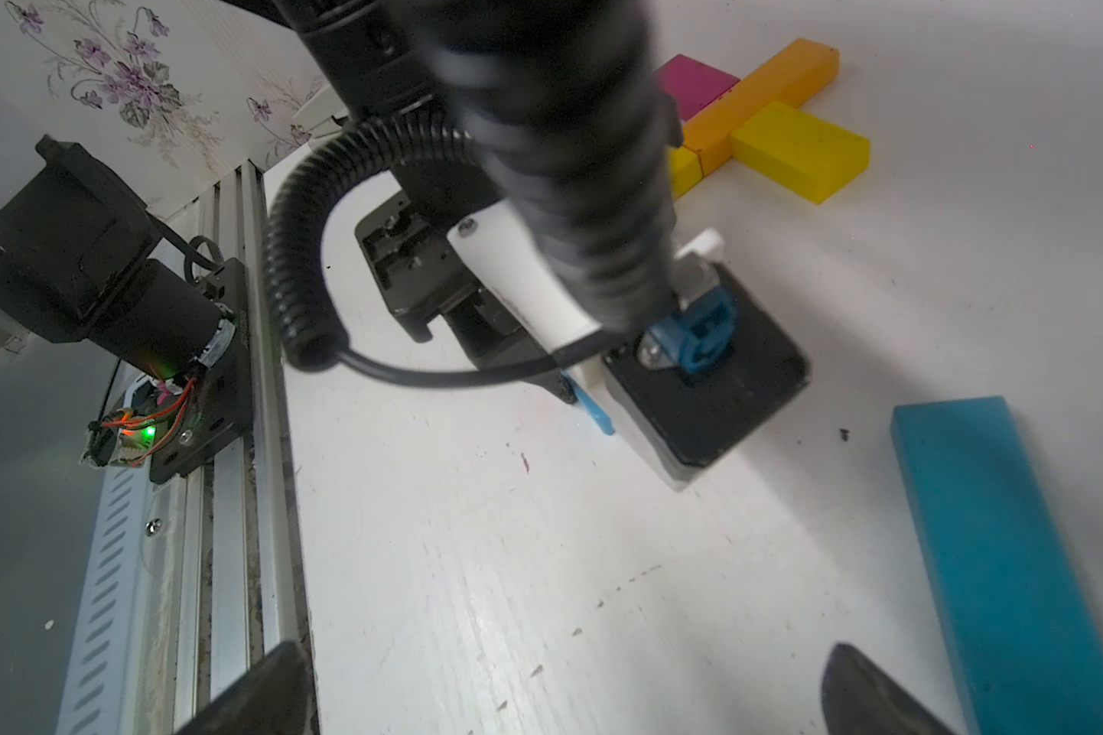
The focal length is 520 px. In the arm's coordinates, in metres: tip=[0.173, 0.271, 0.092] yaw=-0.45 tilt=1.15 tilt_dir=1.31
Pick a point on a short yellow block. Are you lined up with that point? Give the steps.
Short yellow block: pixel (790, 146)
Going straight down, the gripper lands at: (658, 723)
Error right in the picture ~ 0.093 m
Error up in the picture ~ 0.217 m
Picture right, in the arm's axes = (cos(yaw), sin(yaw)) = (cos(-0.45), sin(-0.45)) = (0.900, -0.435)
Picture up, in the arm's axes = (-sin(yaw), cos(yaw)) = (0.435, 0.900)
Move = error right * picture right + error up * picture up = 0.093 * (0.900, -0.435) + 0.217 * (0.435, 0.900) = (0.178, 0.155) m
New position = tip + move = (0.173, 0.271) + (0.178, 0.155) = (0.351, 0.426) m
Length of the move = sqrt(0.178**2 + 0.155**2) = 0.236 m
Lined up (within 0.02 m)? 0.236 >= 0.02, so no
